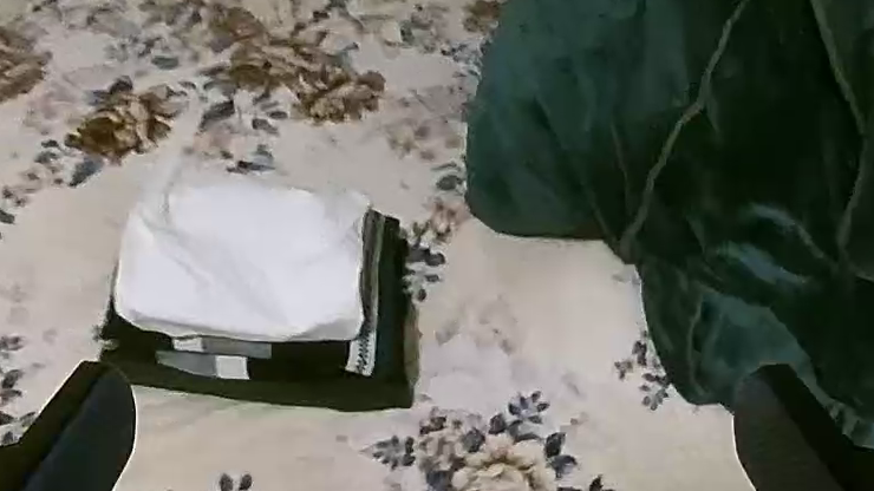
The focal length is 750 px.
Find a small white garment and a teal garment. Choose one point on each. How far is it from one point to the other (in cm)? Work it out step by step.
Small white garment: pixel (224, 255), depth ~ 62.5 cm
Teal garment: pixel (795, 79), depth ~ 67.5 cm
Difference across the image ~ 56.1 cm
Depth difference = 67.5 - 62.5 = 5.0 cm
Total distance = sqrt(difference across the image**2 + depth difference**2) = sqrt(56.1**2 + 5.0**2) = 56.3 cm
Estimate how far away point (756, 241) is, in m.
0.660
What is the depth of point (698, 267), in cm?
67.7
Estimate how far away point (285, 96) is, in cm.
95.0
